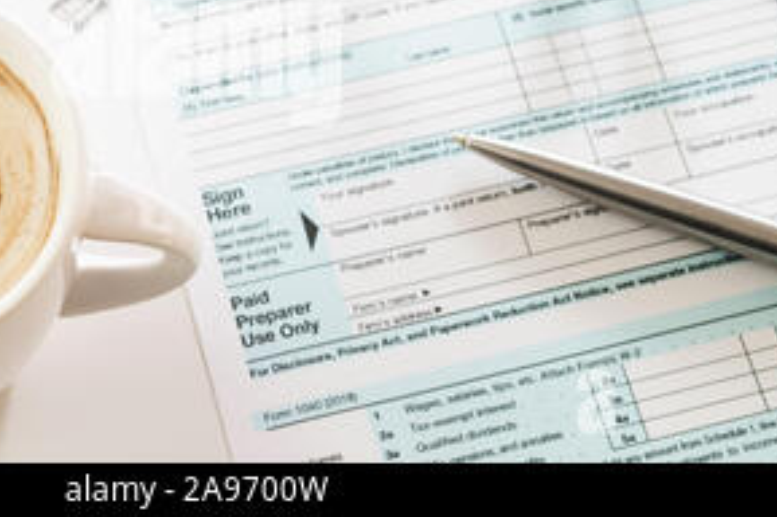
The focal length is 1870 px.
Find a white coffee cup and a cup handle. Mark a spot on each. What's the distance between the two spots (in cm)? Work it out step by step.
White coffee cup: pixel (12, 316), depth ≈ 35.4 cm
Cup handle: pixel (130, 230), depth ≈ 37.7 cm
Gap across the image ≈ 2.6 cm
Depth gap = 37.7 - 35.4 = 2.3 cm
Total distance = √(gap across the image² + depth gap²) = √(2.6² + 2.3²) = 3.5 cm
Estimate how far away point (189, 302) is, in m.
0.428
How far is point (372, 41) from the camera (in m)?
0.451
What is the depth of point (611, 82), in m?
0.446
